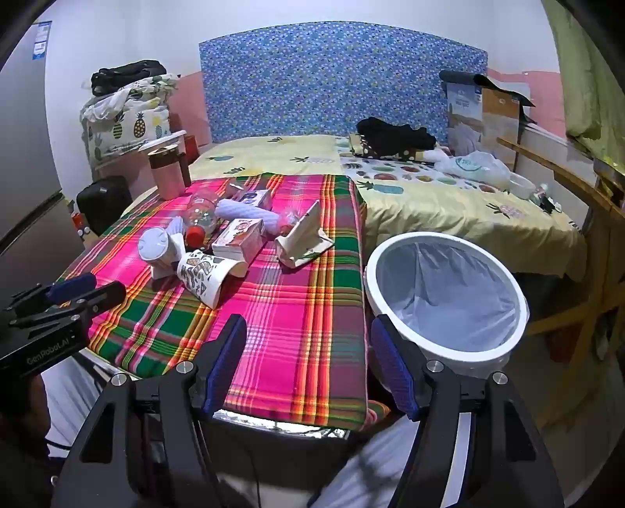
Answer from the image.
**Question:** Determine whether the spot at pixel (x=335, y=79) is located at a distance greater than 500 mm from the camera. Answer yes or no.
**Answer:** Yes

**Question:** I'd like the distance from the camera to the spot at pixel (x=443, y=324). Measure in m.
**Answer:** About 0.368 m

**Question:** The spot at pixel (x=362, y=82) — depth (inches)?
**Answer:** About 45.6 in

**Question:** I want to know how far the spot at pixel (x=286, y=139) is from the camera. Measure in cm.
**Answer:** About 137.9 cm

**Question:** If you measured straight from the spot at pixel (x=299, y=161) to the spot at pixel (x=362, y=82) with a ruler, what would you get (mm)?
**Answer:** About 765 mm

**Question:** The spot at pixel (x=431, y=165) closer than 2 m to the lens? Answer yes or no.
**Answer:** Yes

